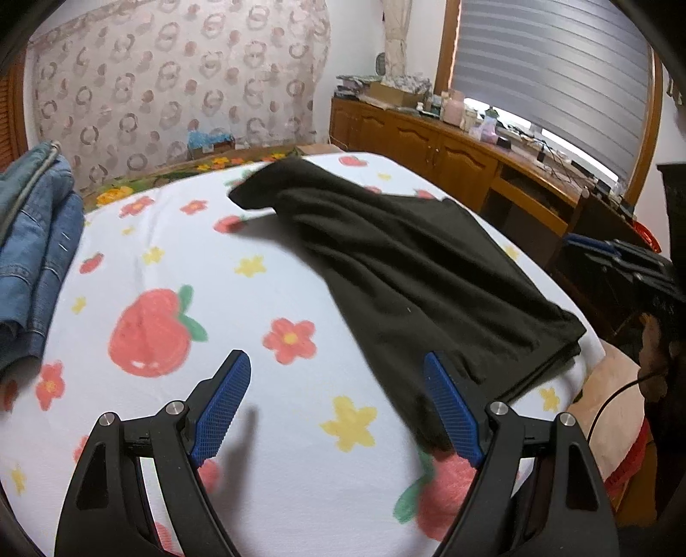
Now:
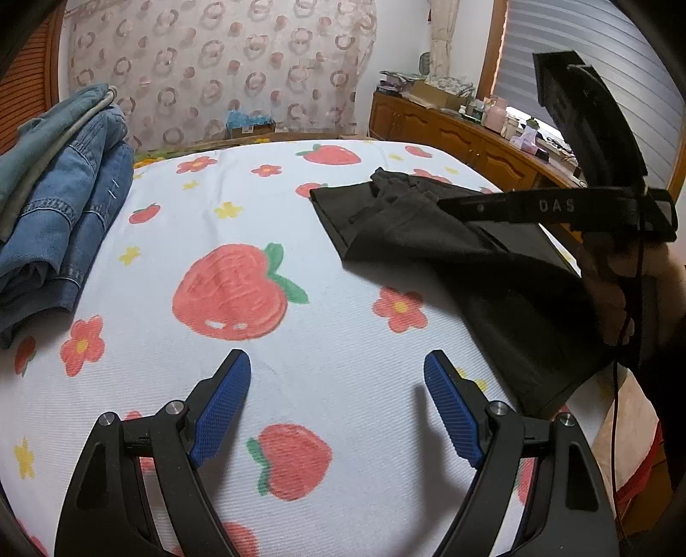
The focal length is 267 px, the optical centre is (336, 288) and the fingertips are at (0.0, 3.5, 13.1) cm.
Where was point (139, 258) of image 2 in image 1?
[86, 307]
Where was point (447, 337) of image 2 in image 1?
[343, 361]
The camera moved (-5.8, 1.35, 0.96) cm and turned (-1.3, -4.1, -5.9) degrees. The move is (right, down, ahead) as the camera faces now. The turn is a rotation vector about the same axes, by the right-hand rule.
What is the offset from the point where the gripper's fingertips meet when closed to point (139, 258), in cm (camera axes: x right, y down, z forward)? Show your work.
Match in image 1: (86, 307)
Lens distortion: too large to triangulate
Depth ≈ 15.7 cm
Right of the camera ≈ -14.5 cm
Down from the camera ≈ -2.3 cm
From the fingertips = (right, down, depth) - fingertips = (-14.5, -2.3, 15.7) - (0.0, 3.5, 13.1) = (-14.5, -5.8, 2.6) cm
If I closed now, would that point be between the fingertips? no
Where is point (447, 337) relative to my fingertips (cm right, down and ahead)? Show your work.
Match in image 1: (343, 361)
Lens distortion: too large to triangulate
Depth ≈ 14.6 cm
Right of the camera ≈ 6.6 cm
Down from the camera ≈ 2.9 cm
From the fingertips = (right, down, depth) - fingertips = (6.6, 2.9, 14.6) - (0.0, 3.5, 13.1) = (6.6, -0.6, 1.5) cm
If I closed now, would that point be between the fingertips? no
